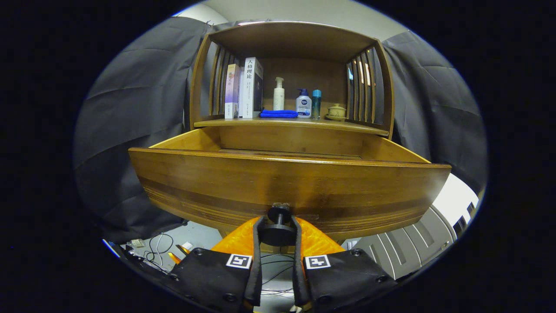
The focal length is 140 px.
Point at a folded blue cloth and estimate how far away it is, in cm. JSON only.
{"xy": [278, 114], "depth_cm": 48.1}
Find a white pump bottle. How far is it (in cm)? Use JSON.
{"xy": [279, 94], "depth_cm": 50.3}
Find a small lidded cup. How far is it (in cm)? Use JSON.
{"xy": [336, 112], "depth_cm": 51.8}
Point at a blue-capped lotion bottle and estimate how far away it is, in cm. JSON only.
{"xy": [303, 104], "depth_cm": 50.6}
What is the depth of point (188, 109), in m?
0.733
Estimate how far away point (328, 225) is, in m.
0.162
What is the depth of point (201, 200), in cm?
16.2
